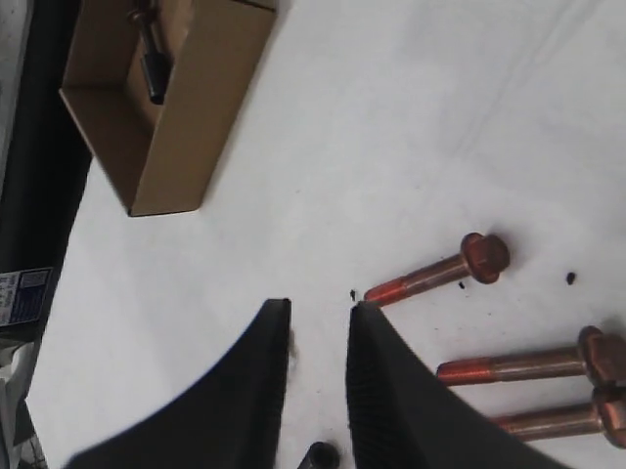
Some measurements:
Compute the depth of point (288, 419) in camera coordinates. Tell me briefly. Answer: 28.6 centimeters, roughly.
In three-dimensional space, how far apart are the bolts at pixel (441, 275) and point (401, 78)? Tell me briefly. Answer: Estimated: 9.0 centimeters.
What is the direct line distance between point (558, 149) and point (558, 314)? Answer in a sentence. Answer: That's roughly 5.9 centimeters.
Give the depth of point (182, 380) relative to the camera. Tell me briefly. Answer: Depth: 37.3 centimeters.
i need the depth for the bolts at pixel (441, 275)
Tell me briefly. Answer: Approximately 20.1 centimeters.
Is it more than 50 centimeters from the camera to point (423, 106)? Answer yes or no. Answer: no
